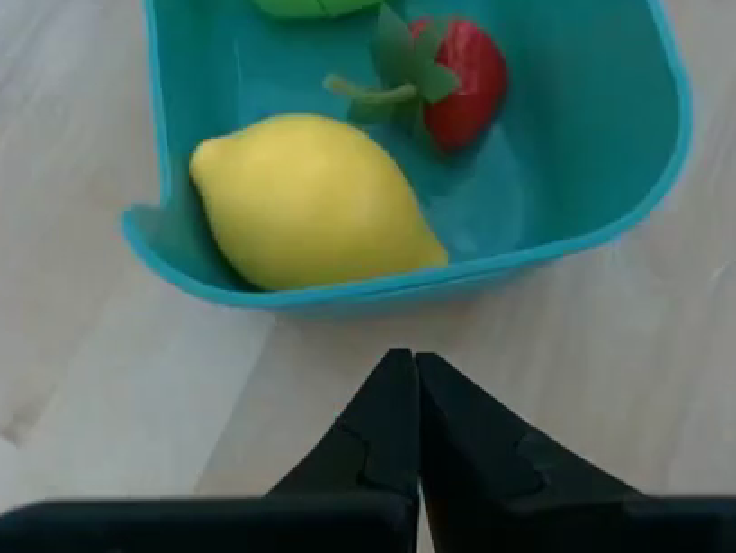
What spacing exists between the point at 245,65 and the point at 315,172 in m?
0.069

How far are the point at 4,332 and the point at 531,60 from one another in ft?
0.532

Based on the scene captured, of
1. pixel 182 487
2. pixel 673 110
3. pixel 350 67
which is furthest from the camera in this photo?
pixel 350 67

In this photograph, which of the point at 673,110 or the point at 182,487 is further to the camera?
the point at 182,487

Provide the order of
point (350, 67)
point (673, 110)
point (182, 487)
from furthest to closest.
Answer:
1. point (350, 67)
2. point (182, 487)
3. point (673, 110)

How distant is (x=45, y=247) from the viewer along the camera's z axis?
0.544 feet

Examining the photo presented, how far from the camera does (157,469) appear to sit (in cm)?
14.8

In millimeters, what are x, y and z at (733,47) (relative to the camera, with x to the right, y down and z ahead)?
(110, -69, 175)

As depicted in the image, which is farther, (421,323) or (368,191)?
(421,323)

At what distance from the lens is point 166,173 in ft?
0.404

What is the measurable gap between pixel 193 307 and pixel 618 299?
0.115 meters

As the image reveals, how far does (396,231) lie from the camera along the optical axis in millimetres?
130

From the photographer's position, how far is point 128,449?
0.149 m

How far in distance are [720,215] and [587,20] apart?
0.227 feet

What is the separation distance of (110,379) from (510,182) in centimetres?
12.0

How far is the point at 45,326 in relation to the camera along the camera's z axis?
159 mm

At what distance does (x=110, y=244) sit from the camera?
0.165m

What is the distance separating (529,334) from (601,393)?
2.3 centimetres

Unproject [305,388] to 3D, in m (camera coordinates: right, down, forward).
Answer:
(-0.016, 0.029, 0.152)

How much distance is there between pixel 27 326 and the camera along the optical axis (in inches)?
6.28

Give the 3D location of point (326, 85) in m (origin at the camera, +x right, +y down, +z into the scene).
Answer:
(-0.012, -0.054, 0.167)

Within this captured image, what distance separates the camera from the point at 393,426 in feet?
0.245
